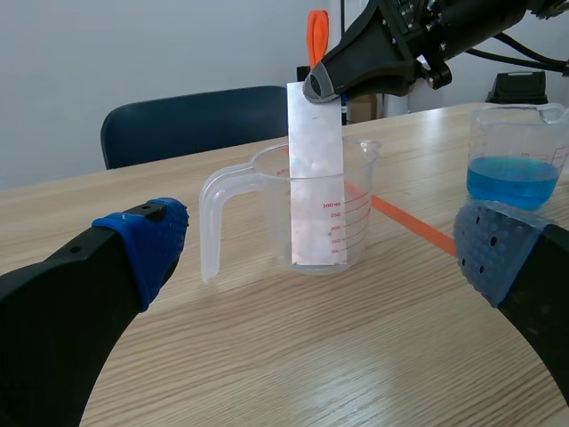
<question>If I'm looking through this camera, how far away is point 348,132? No need to be exact.</question>
<answer>Roughly 26 inches from the viewpoint.</answer>
<question>How far away does point 241,353 sit from the point where this was shot? No need to be exact.</question>
<answer>8 inches or so.</answer>
<question>How far is it from point 284,60 over to point 309,215? No need to be exact.</question>
<answer>Roughly 76 inches in a straight line.</answer>
<question>Who's closer to the camera, point 220,87 or point 2,198?</question>
<answer>That's point 2,198.</answer>
<question>I want to know how far point 71,404 is from the camera. No need to be exact.</question>
<answer>It's about 3 inches away.</answer>
